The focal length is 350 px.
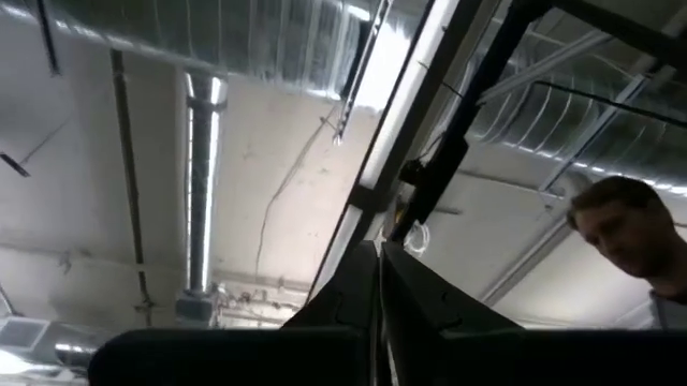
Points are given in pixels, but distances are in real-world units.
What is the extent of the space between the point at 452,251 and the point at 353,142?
1.264 meters

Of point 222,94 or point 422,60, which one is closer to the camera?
point 422,60

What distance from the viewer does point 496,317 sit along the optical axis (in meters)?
0.061

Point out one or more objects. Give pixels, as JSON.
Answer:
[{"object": "person", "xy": [629, 232]}]

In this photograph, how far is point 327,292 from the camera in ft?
0.232

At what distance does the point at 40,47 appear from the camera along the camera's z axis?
185.6 cm

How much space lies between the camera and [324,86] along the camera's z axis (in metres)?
1.543

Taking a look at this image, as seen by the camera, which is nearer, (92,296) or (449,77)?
(449,77)

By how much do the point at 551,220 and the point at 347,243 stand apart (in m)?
1.671

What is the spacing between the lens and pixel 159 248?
280.4 centimetres

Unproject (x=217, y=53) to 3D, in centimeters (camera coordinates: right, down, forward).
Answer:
(-53.5, -59.4, 143.1)

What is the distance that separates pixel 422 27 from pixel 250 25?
2.231 ft

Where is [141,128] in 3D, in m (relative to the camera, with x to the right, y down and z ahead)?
(-1.293, -0.430, 2.172)

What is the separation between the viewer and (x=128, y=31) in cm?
136.8

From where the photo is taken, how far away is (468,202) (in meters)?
2.485

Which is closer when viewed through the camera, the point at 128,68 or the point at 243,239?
the point at 128,68

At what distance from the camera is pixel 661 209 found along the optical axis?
72.9cm

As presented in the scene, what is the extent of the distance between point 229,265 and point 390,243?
3.022 metres
